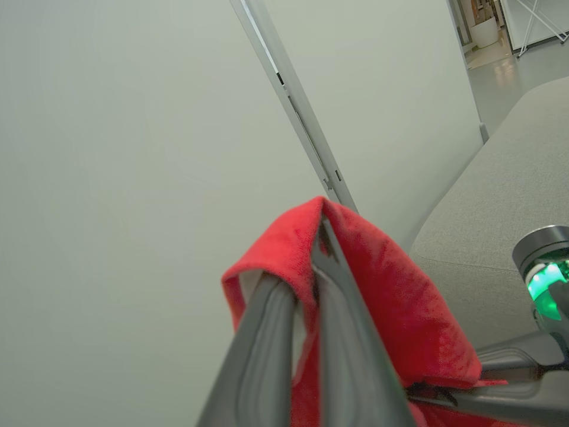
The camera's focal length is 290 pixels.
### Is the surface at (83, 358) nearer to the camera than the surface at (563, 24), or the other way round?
surface at (83, 358)

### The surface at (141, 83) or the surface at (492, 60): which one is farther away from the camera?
surface at (492, 60)

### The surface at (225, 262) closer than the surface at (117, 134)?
no

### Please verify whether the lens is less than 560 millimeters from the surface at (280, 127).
no

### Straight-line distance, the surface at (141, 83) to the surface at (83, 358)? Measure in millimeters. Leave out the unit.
505

